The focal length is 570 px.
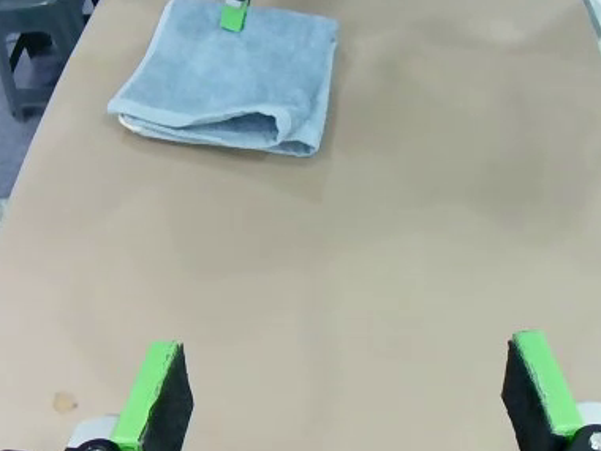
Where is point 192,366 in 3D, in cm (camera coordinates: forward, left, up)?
(40.7, 8.0, -10.3)

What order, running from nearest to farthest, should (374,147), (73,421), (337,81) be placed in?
(73,421)
(374,147)
(337,81)

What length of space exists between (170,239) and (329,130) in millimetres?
176

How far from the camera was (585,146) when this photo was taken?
1.719ft

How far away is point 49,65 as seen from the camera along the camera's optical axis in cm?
169.1

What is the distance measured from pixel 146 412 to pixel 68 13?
58.84 inches

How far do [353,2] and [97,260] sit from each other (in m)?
0.395

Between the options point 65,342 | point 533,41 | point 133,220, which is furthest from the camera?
point 533,41

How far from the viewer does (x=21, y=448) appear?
369mm

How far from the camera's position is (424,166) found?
0.503 metres

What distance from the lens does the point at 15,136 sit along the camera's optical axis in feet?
5.275

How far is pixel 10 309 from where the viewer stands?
420 mm

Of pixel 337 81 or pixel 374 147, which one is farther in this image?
pixel 337 81

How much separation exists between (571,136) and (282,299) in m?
0.335

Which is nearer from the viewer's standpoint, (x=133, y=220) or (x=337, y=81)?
(x=133, y=220)

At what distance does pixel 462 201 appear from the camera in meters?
0.486

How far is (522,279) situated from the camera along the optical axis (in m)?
0.450

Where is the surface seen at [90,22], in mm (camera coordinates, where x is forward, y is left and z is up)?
(587, 238, 222)

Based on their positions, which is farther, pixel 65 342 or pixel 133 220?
pixel 133 220

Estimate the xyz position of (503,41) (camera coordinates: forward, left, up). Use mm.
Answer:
(594, -227, 206)

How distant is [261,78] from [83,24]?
1.153 m

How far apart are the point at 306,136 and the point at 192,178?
10.5 cm

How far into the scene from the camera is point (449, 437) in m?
0.386
